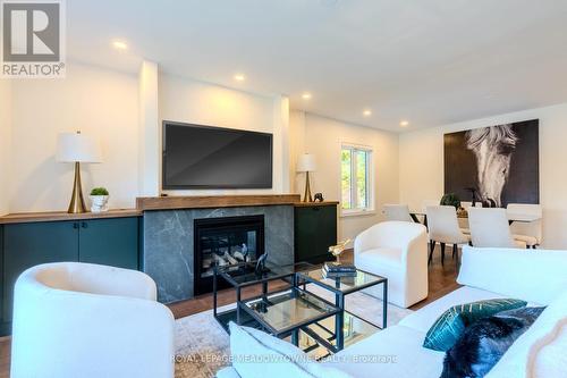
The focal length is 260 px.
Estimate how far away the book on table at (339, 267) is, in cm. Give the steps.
Endpoints: (322, 267), (355, 267)
Physical span ≈ 28.3 cm
Apparent span = 355 − 322 = 33 px
Distance from the camera = focal length × physical span ÷ apparent span = 260 × 28.3 ÷ 33 = 223.0 cm
